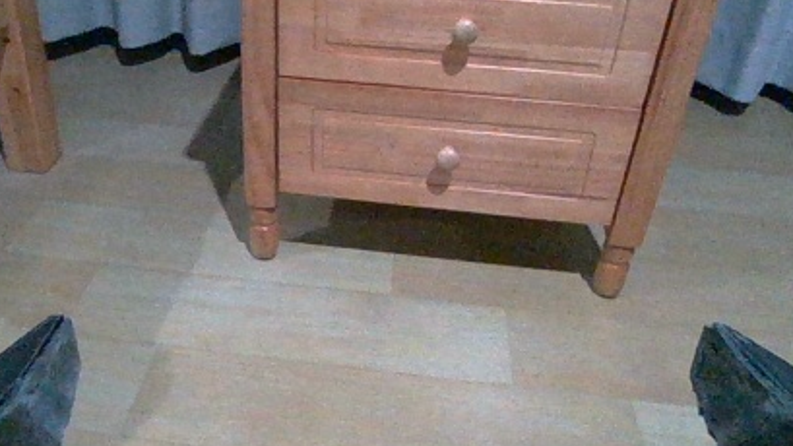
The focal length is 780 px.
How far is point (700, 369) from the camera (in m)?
0.10
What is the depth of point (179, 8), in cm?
128.2
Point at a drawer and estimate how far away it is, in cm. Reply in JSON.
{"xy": [557, 30], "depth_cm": 73.3}
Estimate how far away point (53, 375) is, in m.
0.09
